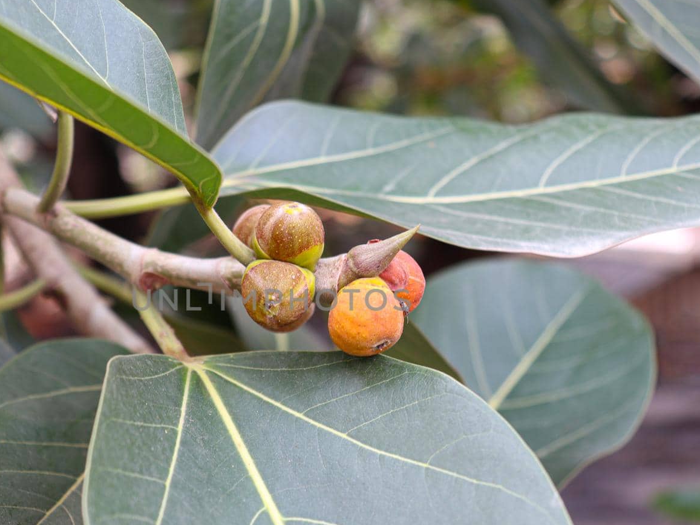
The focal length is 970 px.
longest dimension the cluster of figs
Roughly is fine. Roughly 4 cm.
What's the distance from my viewpoint to the cluster of figs? Roughly is fine. Roughly 20 cm.
For a 3 cm opening, is the green unripe fig at x=278, y=295 narrow enough? Answer yes or no. Yes.
